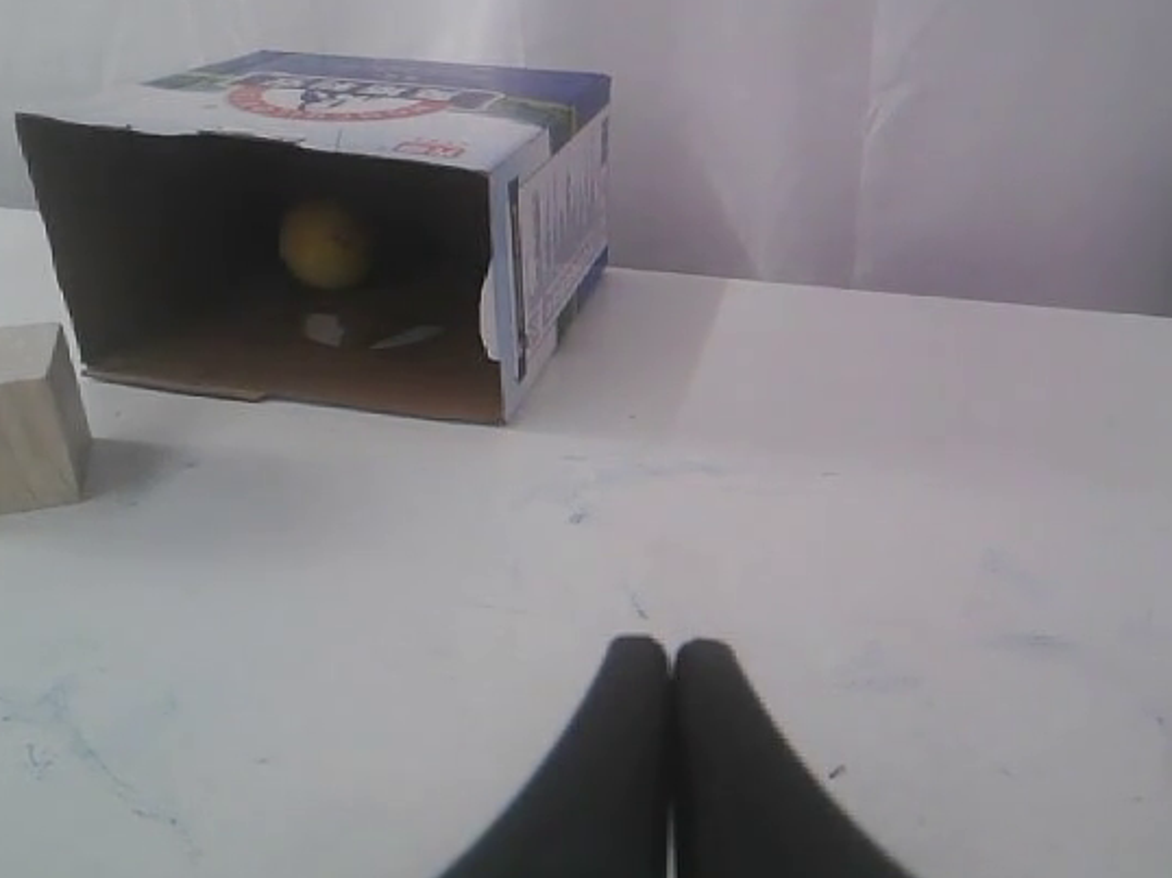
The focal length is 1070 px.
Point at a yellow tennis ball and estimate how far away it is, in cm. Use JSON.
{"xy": [325, 242], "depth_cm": 67.7}
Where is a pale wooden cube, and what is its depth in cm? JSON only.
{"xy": [29, 432], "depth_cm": 45.8}
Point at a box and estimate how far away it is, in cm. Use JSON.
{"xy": [471, 171], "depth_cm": 47.6}
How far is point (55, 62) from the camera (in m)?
0.838
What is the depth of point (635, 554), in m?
0.453
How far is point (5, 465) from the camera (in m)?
0.460
